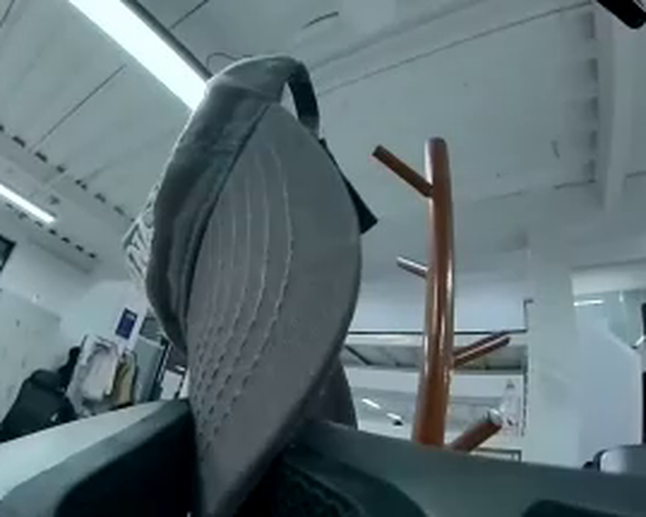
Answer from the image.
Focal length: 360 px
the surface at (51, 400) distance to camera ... 2.51 metres.
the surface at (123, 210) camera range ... 3.17 metres.
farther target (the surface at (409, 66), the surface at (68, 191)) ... The surface at (68, 191).
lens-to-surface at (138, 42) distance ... 1.18 metres.
